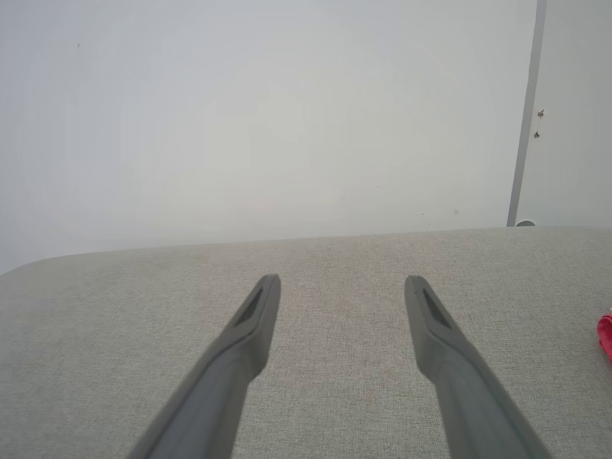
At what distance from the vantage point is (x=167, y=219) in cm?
72.0

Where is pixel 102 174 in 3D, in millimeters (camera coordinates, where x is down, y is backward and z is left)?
(-113, -690, 422)

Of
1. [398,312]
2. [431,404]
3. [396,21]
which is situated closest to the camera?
[431,404]

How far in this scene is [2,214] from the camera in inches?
30.70

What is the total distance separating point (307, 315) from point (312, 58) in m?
0.431

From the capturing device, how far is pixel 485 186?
0.573 meters

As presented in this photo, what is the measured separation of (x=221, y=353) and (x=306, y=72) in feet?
1.816

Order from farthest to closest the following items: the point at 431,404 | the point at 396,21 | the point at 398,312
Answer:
the point at 396,21, the point at 398,312, the point at 431,404

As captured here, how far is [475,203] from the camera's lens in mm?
591

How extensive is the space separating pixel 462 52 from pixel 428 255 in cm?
35.1

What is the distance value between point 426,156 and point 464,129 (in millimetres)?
79

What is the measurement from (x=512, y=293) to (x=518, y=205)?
36.5cm

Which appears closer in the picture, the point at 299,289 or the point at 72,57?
the point at 299,289

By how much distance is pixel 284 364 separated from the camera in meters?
0.275

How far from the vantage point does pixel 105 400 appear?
28.1 cm

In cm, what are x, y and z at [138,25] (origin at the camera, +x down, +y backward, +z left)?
(-34.4, -54.4, 28.2)

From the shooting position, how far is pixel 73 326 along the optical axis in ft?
1.261

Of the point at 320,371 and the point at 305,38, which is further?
the point at 305,38

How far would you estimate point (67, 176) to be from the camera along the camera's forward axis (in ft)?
2.314

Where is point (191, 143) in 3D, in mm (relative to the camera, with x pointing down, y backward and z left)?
(-167, -630, 220)

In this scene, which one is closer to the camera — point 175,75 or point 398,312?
point 398,312

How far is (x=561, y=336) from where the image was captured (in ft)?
0.794

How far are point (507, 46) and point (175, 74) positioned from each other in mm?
562
